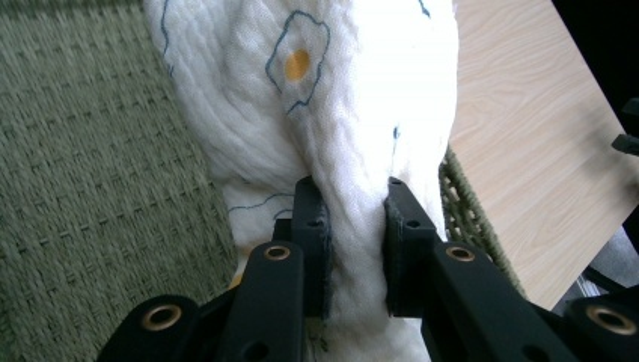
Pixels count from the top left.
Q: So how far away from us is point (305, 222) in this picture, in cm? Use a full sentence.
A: From where the picture was taken, point (305, 222) is about 8.0 centimetres away.
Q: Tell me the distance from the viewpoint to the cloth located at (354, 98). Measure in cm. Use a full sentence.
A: From the viewpoint of this photo, the cloth located at (354, 98) is 8.6 centimetres away.
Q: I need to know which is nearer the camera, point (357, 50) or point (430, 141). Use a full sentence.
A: Point (357, 50) and point (430, 141) differ in depth, and the closer of them is point (357, 50).
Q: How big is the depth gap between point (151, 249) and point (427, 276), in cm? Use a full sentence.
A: From the camera, point (151, 249) is more distant than point (427, 276) by 14.5 centimetres.
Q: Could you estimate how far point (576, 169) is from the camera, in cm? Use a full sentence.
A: The picture puts point (576, 169) at a depth of 47.1 centimetres.
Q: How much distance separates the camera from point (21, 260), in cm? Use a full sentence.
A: From the look of it, point (21, 260) is 19.2 centimetres from the camera.
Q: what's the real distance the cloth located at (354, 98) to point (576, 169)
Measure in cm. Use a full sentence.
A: The real-world distance between the cloth located at (354, 98) and point (576, 169) is approximately 53.0 centimetres.
